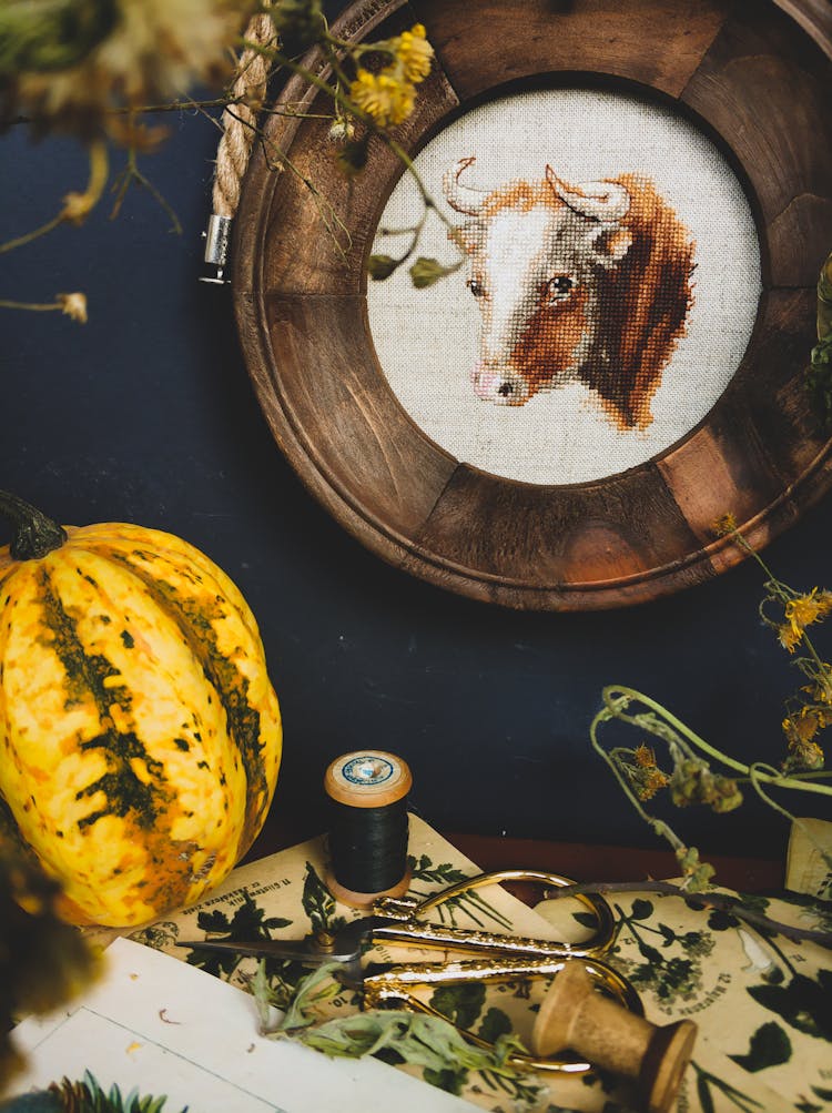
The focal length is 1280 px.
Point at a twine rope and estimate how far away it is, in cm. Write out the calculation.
Pixel: (242, 114)
Edges: (222, 215), (264, 12)
Size in pixels = √((264 - 222)² + (215 - 12)²) = 207 px
True size ≈ 5.5 cm
Distance from the camera = focal length · true size / size in pixels = 1280 · 5.5 / 207 = 34.0 cm
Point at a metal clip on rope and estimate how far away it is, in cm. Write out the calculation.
Pixel: (217, 249)
Edges: (216, 284), (220, 216)
Size in pixels = √((220 - 216)² + (284 - 216)²) = 68 px
True size ≈ 1.9 cm
Distance from the camera = focal length · true size / size in pixels = 1280 · 1.9 / 68 = 35.8 cm
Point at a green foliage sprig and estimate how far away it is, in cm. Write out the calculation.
Pixel: (384, 1034)
Edges: (255, 999), (528, 1081)
Size in pixels = √((528 - 255)² + (1081 - 999)²) = 285 px
True size ≈ 6.7 cm
Distance from the camera = focal length · true size / size in pixels = 1280 · 6.7 / 285 = 30.1 cm
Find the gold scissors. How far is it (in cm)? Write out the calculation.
Pixel: (447, 940)
Edges: (176, 943), (635, 990)
Size in pixels = √((635 - 176)² + (990 - 943)²) = 461 px
True size ≈ 11.5 cm
Distance from the camera = focal length · true size / size in pixels = 1280 · 11.5 / 461 = 31.9 cm
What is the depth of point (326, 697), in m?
0.40
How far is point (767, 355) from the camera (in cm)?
34.1
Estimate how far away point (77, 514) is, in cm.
39.3
